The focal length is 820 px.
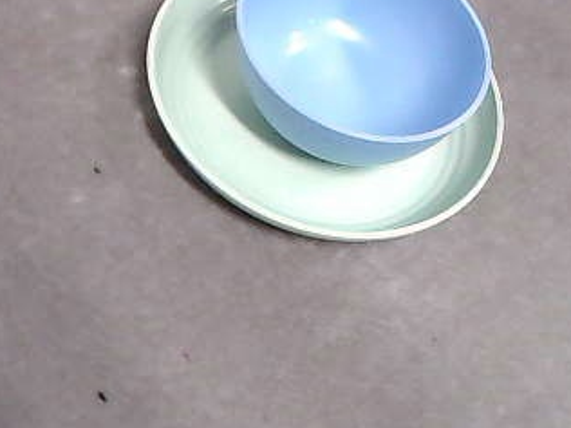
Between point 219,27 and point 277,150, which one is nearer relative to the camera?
point 277,150

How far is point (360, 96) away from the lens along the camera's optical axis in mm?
481

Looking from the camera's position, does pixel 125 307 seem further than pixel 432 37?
No

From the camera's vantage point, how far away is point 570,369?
42.4 centimetres

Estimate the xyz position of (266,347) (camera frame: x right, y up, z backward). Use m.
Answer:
(-0.009, -0.064, -0.390)

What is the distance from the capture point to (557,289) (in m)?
0.449

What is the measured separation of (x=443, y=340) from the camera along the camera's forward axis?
0.415 meters

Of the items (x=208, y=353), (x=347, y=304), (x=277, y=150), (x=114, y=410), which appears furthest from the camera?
(x=277, y=150)

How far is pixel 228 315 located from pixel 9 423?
0.112m

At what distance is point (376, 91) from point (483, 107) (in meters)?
0.062

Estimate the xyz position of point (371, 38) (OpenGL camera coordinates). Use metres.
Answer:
(0.050, 0.101, -0.491)

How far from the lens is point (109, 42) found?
0.468 metres

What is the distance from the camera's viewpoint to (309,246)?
0.427 m

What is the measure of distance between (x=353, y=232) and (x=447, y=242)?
0.060 m

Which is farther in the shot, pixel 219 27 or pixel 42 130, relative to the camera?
pixel 219 27

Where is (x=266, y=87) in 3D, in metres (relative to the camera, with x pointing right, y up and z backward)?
(-0.010, 0.062, -0.415)

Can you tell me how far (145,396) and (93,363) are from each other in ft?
0.092

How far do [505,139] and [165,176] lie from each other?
207 millimetres

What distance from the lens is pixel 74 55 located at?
1.500 ft

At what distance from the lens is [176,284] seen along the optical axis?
396 mm

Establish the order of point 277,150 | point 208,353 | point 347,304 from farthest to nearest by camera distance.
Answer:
point 277,150
point 347,304
point 208,353

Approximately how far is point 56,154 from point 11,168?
0.94 inches

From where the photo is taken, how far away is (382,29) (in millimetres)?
489
